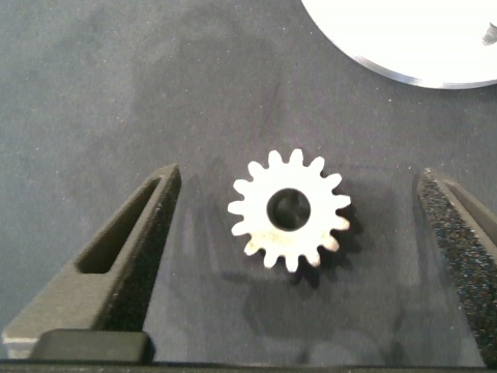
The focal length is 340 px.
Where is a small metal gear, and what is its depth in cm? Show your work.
Position in the image: (287, 179)
Edges: (286, 265), (291, 154)
Span in pixels = √((291 − 286)² + (265 − 154)²) = 111 px
Real span ≈ 3.8 cm
Depth = focal length × real span / span in pixels = 340 × 3.8 / 111 = 11.6 cm
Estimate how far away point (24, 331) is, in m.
0.065
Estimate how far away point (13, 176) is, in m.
0.151
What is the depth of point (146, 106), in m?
0.149
